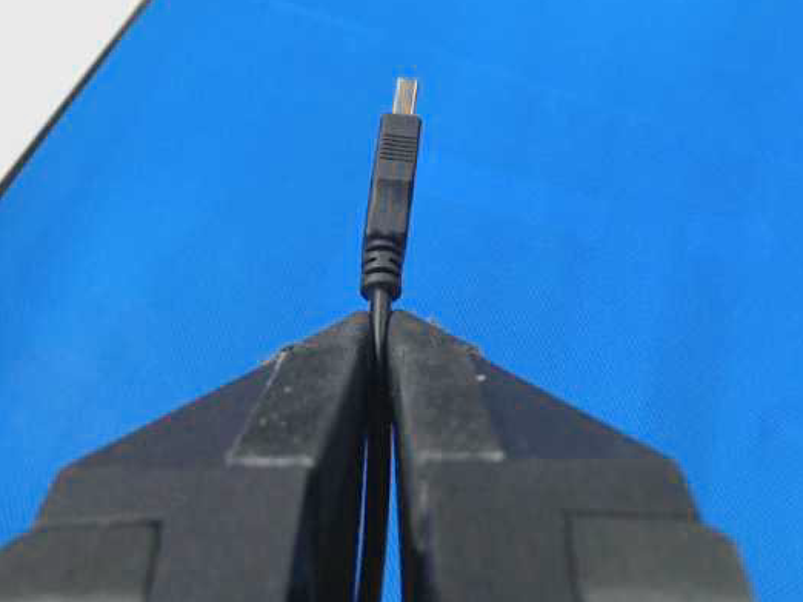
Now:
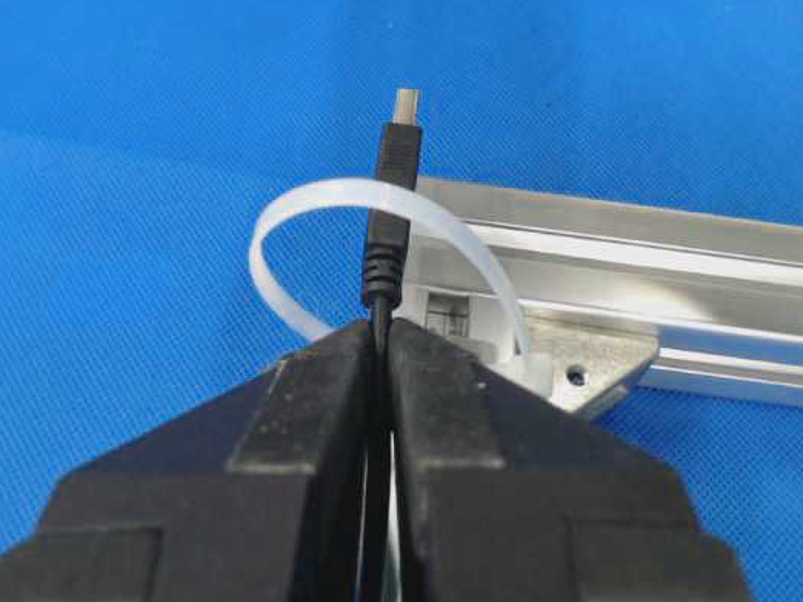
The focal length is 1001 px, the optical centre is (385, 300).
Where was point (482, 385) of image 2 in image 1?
on the gripper
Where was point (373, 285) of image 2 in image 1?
moved
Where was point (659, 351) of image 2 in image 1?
out of view
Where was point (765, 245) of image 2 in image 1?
out of view
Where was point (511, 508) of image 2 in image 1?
on the gripper
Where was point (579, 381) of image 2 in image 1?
out of view
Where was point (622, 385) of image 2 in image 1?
out of view
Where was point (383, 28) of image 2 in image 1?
out of view
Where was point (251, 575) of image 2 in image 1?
on the gripper
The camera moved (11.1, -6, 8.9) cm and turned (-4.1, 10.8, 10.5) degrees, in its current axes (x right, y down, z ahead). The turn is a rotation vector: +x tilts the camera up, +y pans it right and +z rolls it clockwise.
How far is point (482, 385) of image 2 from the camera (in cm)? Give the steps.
In image 1: it moves with the camera, so can't triangulate
Depth: about 11.1 cm
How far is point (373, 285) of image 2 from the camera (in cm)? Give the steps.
In image 1: it moved, so can't triangulate
Depth: about 15.8 cm
